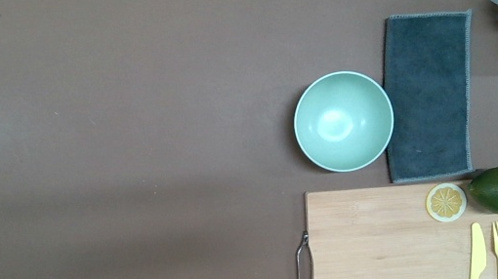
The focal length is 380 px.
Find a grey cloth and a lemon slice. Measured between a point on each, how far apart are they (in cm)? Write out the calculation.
Grey cloth: at (427, 45), depth: about 54.0 cm
Lemon slice: at (446, 201), depth: about 55.3 cm
Gap in the image plane: about 22.8 cm
Depth gap = 55.3 - 54.0 = 1.3 cm
Total distance = sqrt(gap in the image plane^2 + depth gap^2) = sqrt(22.8^2 + 1.3^2) = 22.8 cm
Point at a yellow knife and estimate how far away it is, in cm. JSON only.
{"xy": [478, 247], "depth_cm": 56.2}
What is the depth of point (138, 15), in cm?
54.1
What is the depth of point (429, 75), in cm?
54.4
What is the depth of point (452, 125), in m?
0.552
